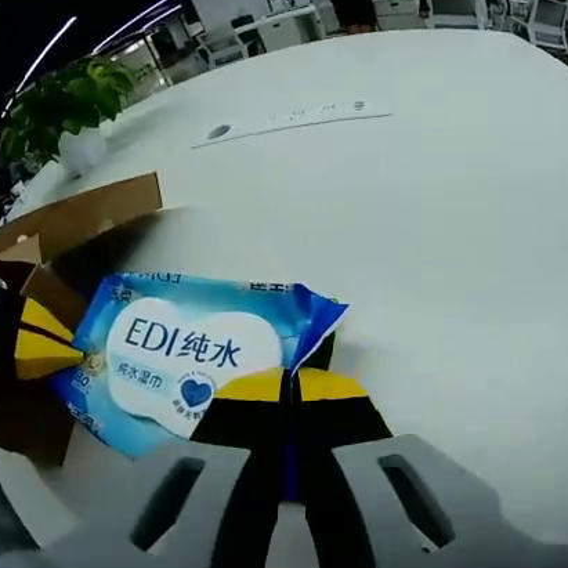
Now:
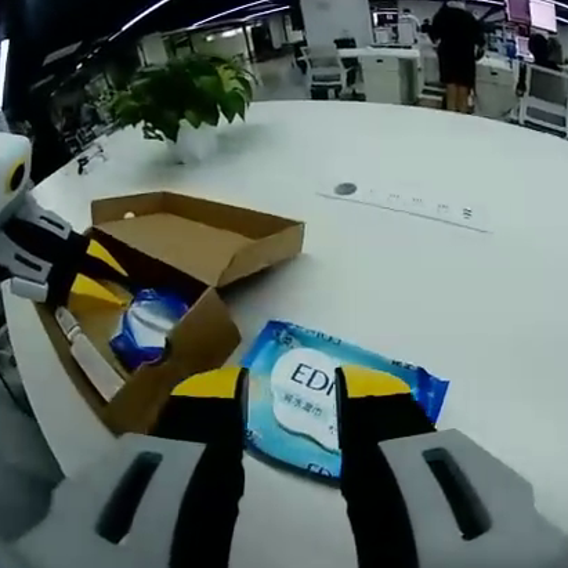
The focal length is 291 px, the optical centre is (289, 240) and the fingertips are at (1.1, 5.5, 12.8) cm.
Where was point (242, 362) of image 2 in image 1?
[80, 333]
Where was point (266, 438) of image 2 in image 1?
[107, 426]
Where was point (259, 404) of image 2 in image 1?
[96, 382]
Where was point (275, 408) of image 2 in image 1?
[111, 384]
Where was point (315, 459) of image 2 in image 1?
[163, 448]
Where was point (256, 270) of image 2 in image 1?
[99, 233]
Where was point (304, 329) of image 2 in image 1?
[138, 274]
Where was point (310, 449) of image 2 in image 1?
[155, 436]
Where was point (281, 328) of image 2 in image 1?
[117, 282]
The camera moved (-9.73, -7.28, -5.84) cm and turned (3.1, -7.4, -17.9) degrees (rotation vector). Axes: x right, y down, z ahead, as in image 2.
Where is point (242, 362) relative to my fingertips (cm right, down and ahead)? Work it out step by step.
Same point in image 1: (80, 333)
Lens distortion: too large to triangulate
Estimated depth ≈ 23.2 cm
Right of the camera ≈ -4.1 cm
Down from the camera ≈ 10.5 cm
Offset = (right, down, depth) − fingertips = (-4.1, 10.5, 23.2) − (1.1, 5.5, 12.8) = (-5.2, 5.0, 10.4) cm
Between the fingers? no
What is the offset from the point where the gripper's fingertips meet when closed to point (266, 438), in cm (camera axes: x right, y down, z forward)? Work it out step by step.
Same point in image 1: (107, 426)
Lens distortion: too large to triangulate
Estimated depth ≈ 18.6 cm
Right of the camera ≈ -1.8 cm
Down from the camera ≈ 15.3 cm
Offset = (right, down, depth) − fingertips = (-1.8, 15.3, 18.6) − (1.1, 5.5, 12.8) = (-2.9, 9.8, 5.8) cm
Between the fingers? no
